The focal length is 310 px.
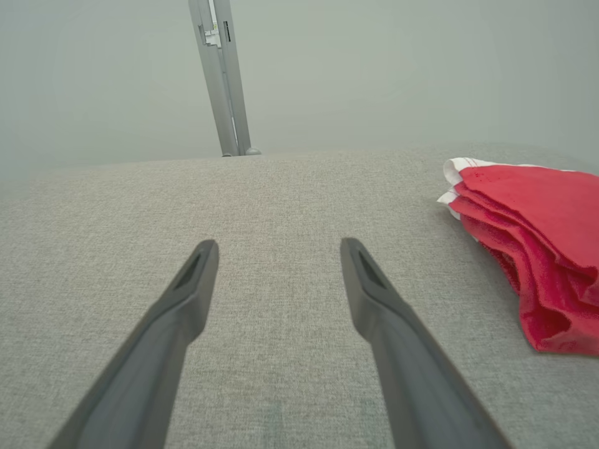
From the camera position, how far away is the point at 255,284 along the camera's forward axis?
21.6 cm

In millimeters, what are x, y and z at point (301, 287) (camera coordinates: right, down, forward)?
(1, 44, 214)

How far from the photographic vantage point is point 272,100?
659 millimetres

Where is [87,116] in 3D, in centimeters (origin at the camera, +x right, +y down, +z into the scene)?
(-49.5, -25.3, 66.7)

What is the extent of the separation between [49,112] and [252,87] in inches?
19.30

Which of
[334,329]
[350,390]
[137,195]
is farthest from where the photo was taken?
[137,195]

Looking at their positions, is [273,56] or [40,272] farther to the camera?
[273,56]

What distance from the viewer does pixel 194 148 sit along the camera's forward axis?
717 millimetres

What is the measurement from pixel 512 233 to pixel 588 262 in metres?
0.037

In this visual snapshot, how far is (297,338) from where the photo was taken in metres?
0.185

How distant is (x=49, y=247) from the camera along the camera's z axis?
25.6cm

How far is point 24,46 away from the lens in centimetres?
57.5

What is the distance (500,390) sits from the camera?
0.163 m

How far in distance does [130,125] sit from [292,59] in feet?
1.309

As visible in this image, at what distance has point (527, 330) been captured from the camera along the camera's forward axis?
0.603 ft

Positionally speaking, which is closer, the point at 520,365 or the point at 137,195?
the point at 520,365

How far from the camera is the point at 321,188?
31.7 cm

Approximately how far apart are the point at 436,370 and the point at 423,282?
162 mm

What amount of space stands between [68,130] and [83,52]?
197 mm

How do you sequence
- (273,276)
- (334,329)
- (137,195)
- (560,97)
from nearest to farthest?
(334,329), (273,276), (137,195), (560,97)

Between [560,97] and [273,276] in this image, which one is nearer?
[273,276]

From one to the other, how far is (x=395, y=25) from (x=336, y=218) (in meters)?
0.490

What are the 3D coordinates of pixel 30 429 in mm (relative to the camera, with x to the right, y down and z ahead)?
(-144, 111, 146)
